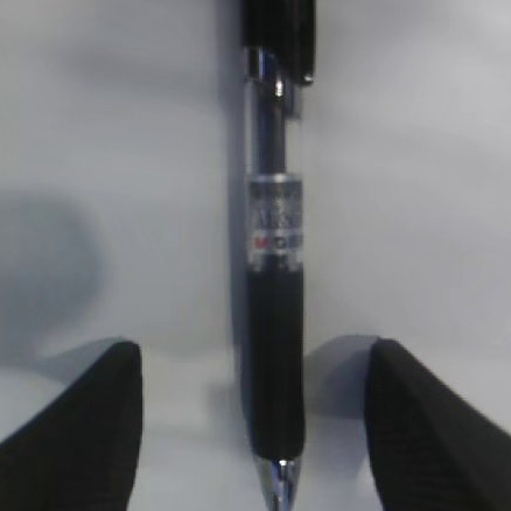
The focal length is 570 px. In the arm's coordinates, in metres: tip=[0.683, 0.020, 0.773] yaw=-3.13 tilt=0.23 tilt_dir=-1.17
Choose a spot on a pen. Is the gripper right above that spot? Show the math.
Pen: pixel (279, 5)
Where the gripper would land: (255, 383)
Gap right in the picture ≈ 0.004 m
Gap up in the picture ≈ 0.074 m
Picture right, in the arm's axes = (cos(yaw), sin(yaw)) = (cos(-3.13), sin(-3.13)) = (-1.000, -0.012)
Picture up, in the arm's axes = (-sin(yaw), cos(yaw)) = (0.012, -1.000)
Move = gap right × picture right + gap up × picture up = 0.004 × (-1.000, -0.012) + 0.074 × (0.012, -1.000) = (-0.003, -0.074) m
New position = tip + move = (0.683, 0.020) + (-0.003, -0.074) = (0.680, -0.054) m
Distance to move = √((-0.003)² + (-0.074)²) = 0.074 m
Lined up (within 0.02 m)? 0.074 ≥ 0.02, so no
